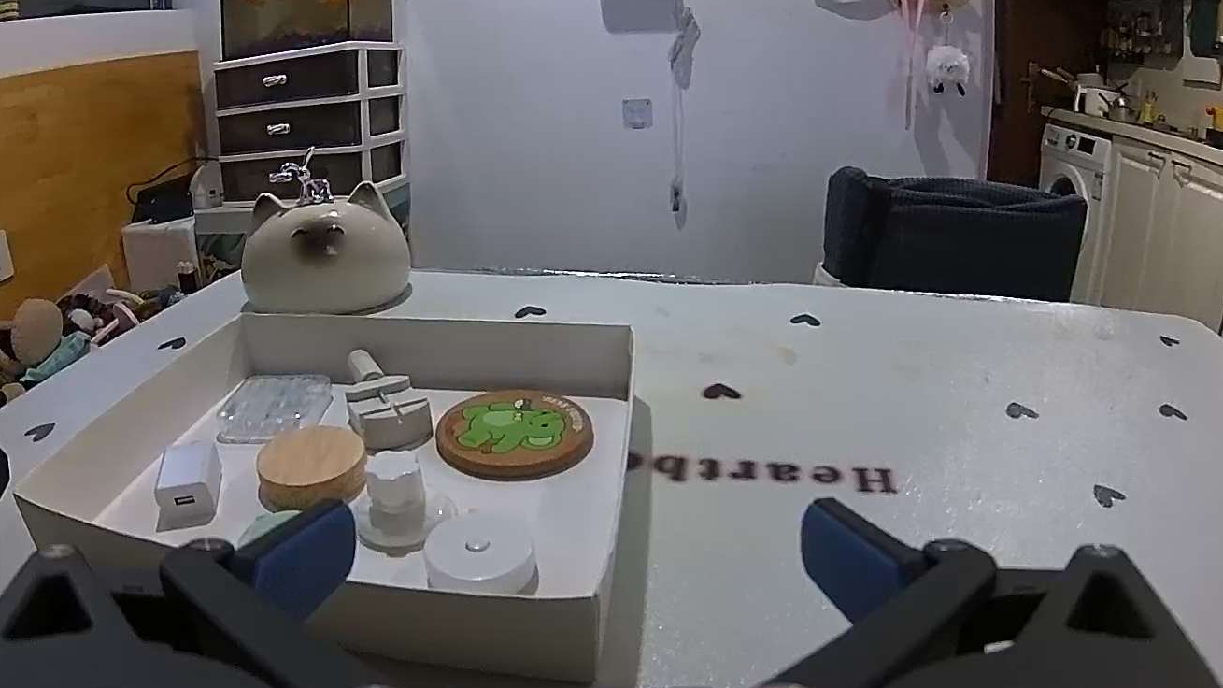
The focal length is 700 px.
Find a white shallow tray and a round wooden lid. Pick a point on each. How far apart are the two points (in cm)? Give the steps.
White shallow tray: pixel (89, 499), depth ≈ 33.5 cm
Round wooden lid: pixel (499, 436), depth ≈ 42.4 cm
Gap in the image plane ≈ 25.0 cm
Depth gap = 42.4 − 33.5 = 8.9 cm
Distance = √(gap in the image plane² + depth gap²) = √(25.0² + 8.9²) = 26.5 cm
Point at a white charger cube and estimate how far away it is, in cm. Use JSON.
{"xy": [187, 486], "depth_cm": 34.1}
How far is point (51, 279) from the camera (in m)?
1.036
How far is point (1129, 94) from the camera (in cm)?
227.1
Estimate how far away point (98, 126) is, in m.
1.115
